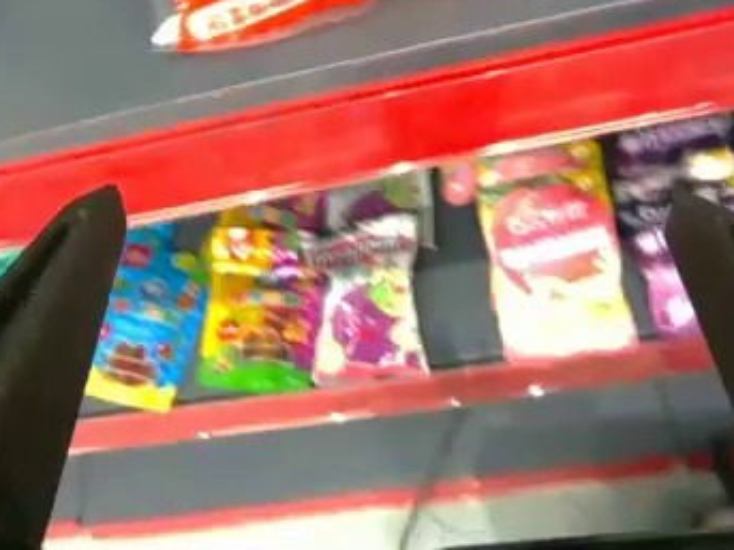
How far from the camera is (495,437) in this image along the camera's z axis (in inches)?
38.93

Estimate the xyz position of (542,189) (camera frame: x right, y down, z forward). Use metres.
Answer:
(0.159, -0.078, 0.647)

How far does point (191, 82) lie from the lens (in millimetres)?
283

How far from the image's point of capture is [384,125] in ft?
0.910

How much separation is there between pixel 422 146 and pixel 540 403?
77.7 centimetres

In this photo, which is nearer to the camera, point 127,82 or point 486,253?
point 127,82

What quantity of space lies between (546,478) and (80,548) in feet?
2.291

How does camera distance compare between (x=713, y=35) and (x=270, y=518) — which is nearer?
(x=713, y=35)

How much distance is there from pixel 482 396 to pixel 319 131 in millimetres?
436

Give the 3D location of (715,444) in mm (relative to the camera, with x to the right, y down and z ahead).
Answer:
(456, 222, 950)

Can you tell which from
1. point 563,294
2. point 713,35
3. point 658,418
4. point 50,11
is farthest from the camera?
point 658,418

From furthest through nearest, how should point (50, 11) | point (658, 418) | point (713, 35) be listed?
point (658, 418), point (50, 11), point (713, 35)

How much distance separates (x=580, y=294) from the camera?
0.632 meters

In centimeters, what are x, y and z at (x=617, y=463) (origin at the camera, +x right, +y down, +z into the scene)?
(33.1, 25.0, 96.1)

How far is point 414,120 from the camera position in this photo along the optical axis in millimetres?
276

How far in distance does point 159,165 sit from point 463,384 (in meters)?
0.428

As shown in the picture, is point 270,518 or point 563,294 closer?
point 563,294

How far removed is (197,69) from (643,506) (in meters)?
0.898

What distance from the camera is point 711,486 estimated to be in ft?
3.129

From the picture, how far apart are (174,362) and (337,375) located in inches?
6.46

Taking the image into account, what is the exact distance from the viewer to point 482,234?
686mm

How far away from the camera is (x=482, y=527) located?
99.5 centimetres

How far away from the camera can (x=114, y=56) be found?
299mm
